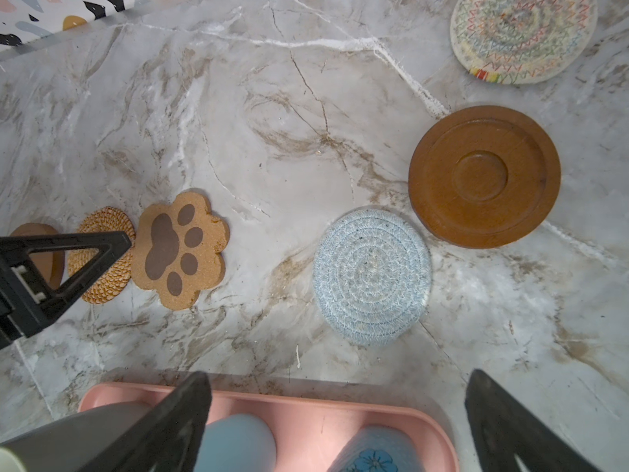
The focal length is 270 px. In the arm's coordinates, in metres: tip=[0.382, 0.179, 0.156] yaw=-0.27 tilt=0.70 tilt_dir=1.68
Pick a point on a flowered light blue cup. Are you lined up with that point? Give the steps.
Flowered light blue cup: at (379, 449)
Going straight down, the gripper lands at: (382, 327)
Error right in the image ≈ 0.003 m
Error up in the image ≈ -0.060 m
Image right, in the arm's axes = (cos(yaw), sin(yaw)) = (cos(-0.27), sin(-0.27)) = (0.964, -0.267)
Image up, in the arm's axes = (-sin(yaw), cos(yaw)) = (0.267, 0.964)
Move = error right × image right + error up × image up = 0.003 × (0.964, -0.267) + (-0.060) × (0.267, 0.964) = (-0.013, -0.059) m
Target = tip + move = (0.382, 0.179) + (-0.013, -0.059) = (0.369, 0.120) m
Length of the move = √((-0.013)² + (-0.059)²) = 0.060 m
Lined up (within 0.02 m)? 0.060 ≥ 0.02, so no
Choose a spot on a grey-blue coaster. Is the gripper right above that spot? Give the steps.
Grey-blue coaster: at (371, 268)
Going straight down, the gripper lands at: (382, 327)
Error right in the image ≈ -0.007 m
Error up in the image ≈ 0.046 m
Image right, in the arm's axes = (cos(yaw), sin(yaw)) = (cos(-0.27), sin(-0.27)) = (0.964, -0.267)
Image up, in the arm's axes = (-sin(yaw), cos(yaw)) = (0.267, 0.964)
Move = error right × image right + error up × image up = -0.007 × (0.964, -0.267) + 0.046 × (0.267, 0.964) = (0.006, 0.046) m
Target = tip + move = (0.382, 0.179) + (0.006, 0.046) = (0.388, 0.225) m
Length of the move = √(0.006² + 0.046²) = 0.046 m
Lined up (within 0.02 m)? 0.046 ≥ 0.02, so no
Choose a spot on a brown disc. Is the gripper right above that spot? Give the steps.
Brown disc: at (484, 166)
Going straight down, the gripper lands at: (382, 327)
Error right in the image ≈ 0.086 m
Error up in the image ≈ 0.120 m
Image right, in the arm's axes = (cos(yaw), sin(yaw)) = (cos(-0.27), sin(-0.27)) = (0.964, -0.267)
Image up, in the arm's axes = (-sin(yaw), cos(yaw)) = (0.267, 0.964)
Move = error right × image right + error up × image up = 0.086 × (0.964, -0.267) + 0.120 × (0.267, 0.964) = (0.115, 0.093) m
Target = tip + move = (0.382, 0.179) + (0.115, 0.093) = (0.497, 0.272) m
Length of the move = √(0.115² + 0.093²) = 0.148 m
Lined up (within 0.02 m)? 0.148 ≥ 0.02, so no
